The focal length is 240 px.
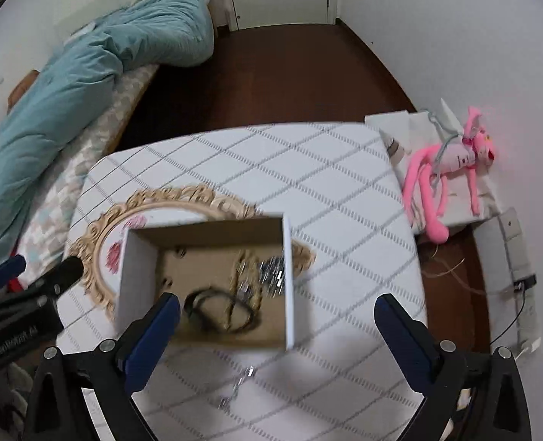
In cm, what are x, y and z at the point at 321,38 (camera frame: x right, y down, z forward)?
(36.3, -136.8, 135.0)

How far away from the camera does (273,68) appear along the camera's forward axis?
117.4 centimetres

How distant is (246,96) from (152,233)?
1040 mm

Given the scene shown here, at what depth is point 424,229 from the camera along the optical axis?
502mm

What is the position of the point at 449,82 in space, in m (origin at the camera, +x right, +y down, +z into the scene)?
(0.631, -0.504, 0.552)

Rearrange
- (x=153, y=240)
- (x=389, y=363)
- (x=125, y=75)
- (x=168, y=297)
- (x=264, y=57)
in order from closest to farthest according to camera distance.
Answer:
1. (x=168, y=297)
2. (x=389, y=363)
3. (x=153, y=240)
4. (x=125, y=75)
5. (x=264, y=57)

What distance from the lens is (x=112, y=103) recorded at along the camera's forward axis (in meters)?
0.486

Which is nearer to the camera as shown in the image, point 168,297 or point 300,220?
point 168,297

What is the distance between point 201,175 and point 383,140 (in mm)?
316

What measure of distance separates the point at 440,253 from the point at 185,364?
2.653 ft

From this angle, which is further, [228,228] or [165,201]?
[165,201]

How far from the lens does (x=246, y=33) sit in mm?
1493

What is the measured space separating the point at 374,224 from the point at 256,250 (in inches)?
5.90

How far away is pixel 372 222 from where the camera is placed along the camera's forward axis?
0.915 ft

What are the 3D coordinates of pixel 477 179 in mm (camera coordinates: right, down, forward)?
(622, -132, 505)

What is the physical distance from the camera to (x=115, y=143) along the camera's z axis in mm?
517

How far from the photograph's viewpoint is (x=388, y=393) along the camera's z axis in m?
0.190

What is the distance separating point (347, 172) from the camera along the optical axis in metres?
0.312

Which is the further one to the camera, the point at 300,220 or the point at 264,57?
the point at 264,57

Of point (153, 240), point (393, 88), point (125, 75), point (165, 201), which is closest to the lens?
point (153, 240)

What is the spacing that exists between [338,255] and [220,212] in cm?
16.0

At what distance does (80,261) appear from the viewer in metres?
0.127

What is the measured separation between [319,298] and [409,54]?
1.136m
